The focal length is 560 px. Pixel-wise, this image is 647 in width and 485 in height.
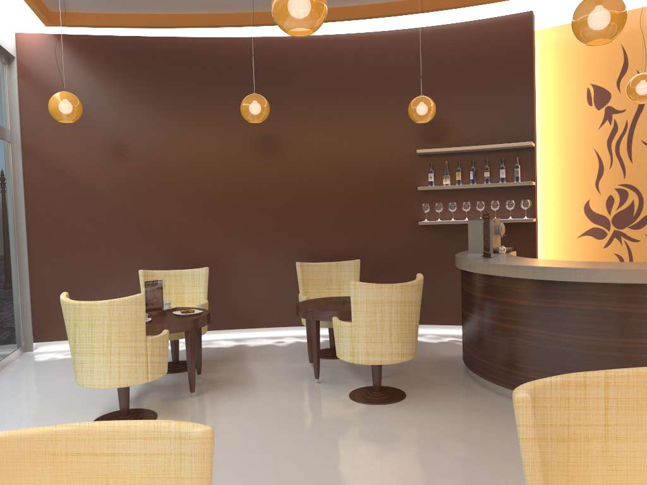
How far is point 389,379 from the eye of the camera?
5141 millimetres

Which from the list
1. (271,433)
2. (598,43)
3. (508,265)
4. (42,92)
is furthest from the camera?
(42,92)

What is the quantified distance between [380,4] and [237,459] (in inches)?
209

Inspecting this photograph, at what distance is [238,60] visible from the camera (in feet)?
23.1

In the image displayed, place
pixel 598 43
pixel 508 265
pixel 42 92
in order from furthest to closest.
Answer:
pixel 42 92 > pixel 508 265 > pixel 598 43

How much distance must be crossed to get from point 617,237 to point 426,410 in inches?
154

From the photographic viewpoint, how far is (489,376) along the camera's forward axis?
15.4ft

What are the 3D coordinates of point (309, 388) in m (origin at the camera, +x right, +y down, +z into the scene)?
(-0.13, 1.29, 4.98)

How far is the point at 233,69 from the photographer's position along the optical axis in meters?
7.05

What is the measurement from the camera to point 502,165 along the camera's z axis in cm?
655

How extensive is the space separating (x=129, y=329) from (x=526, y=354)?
2.97 m

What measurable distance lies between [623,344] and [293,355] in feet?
11.0

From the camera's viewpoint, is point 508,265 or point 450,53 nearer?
point 508,265

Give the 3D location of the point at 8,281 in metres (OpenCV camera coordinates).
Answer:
(-3.54, 0.44, 6.29)

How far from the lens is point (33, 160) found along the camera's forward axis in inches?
264

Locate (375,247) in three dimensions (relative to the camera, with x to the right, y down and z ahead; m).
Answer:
(0.66, 0.07, 7.14)

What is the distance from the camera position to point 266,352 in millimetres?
6356

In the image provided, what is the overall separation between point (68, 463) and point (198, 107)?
6.04 metres

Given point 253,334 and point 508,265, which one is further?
point 253,334

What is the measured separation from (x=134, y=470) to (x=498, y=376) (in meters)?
3.68

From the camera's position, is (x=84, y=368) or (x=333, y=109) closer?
(x=84, y=368)

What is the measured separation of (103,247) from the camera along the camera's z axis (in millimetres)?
6904

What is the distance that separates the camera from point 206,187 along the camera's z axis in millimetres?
7075
